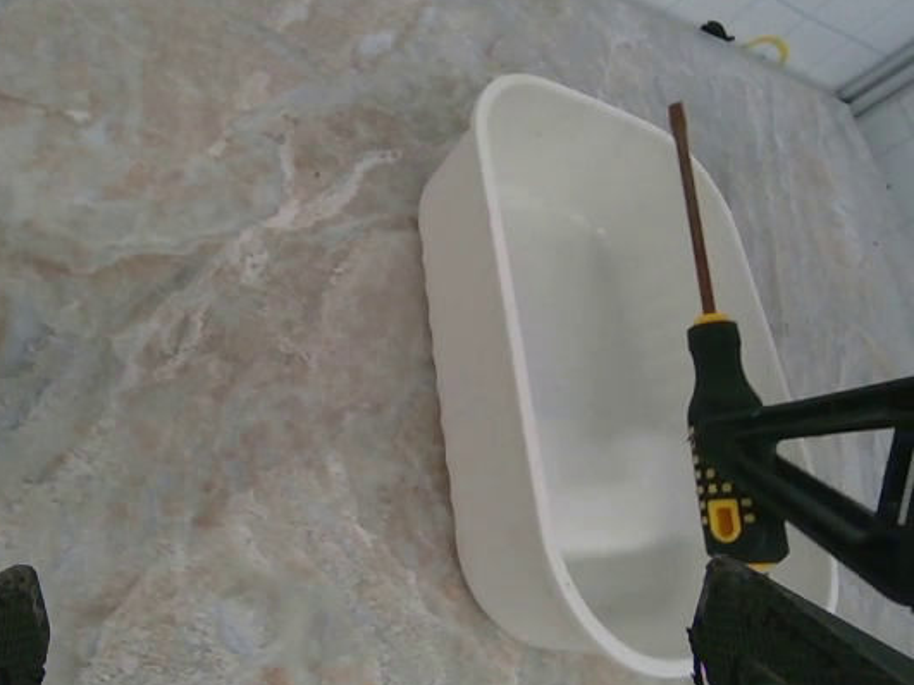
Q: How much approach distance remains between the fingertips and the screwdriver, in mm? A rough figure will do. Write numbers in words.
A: one hundred fourteen millimetres
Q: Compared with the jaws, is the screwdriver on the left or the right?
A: right
